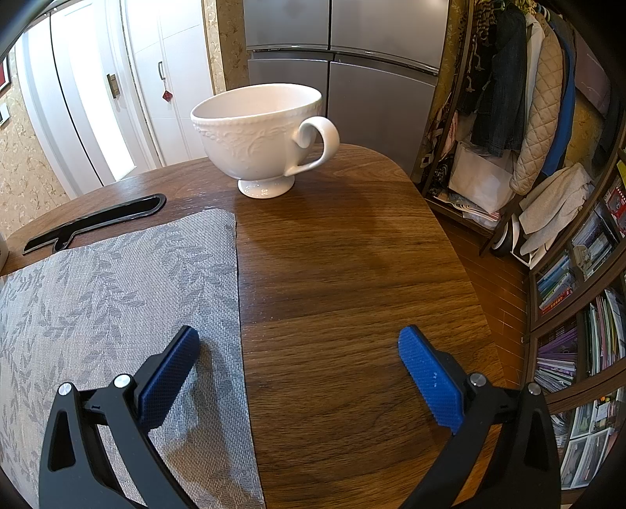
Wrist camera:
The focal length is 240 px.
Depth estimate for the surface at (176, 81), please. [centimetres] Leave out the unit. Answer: 94.0
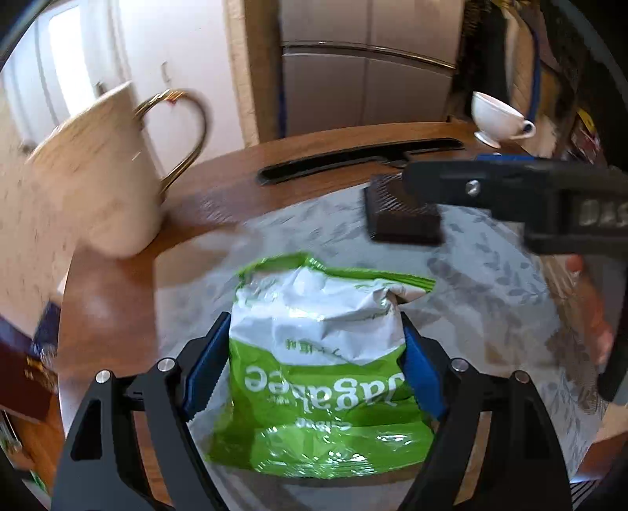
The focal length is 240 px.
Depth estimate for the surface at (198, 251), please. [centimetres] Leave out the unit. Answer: 14.7
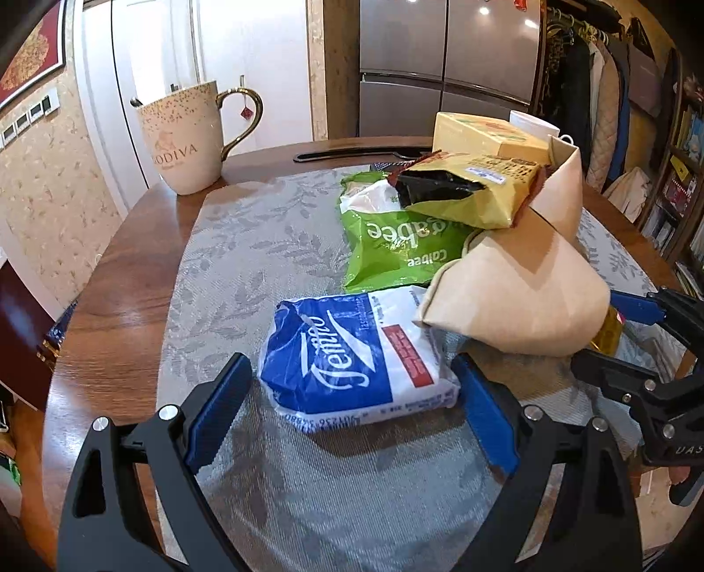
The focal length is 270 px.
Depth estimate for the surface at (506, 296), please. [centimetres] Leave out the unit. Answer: 8.7
